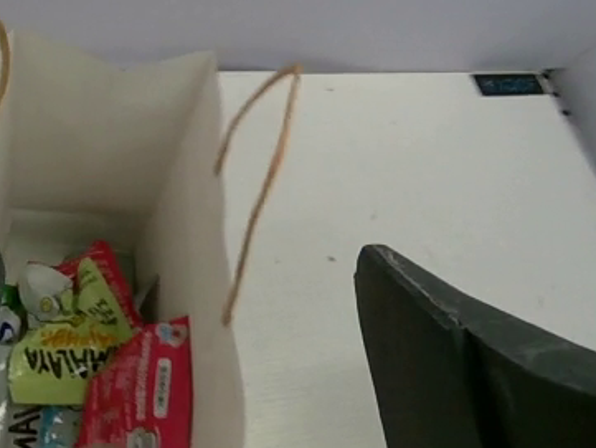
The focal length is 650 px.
* **the paper bag at column 193, row 195 distance from lens (millimeters):** 353
* **viewer distance to pixel column 165, row 238 (millimeters):** 422
* **yellow-green packet position in the image:** column 70, row 354
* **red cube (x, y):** Not in the image.
* **red-pink packet in frame:** YES.
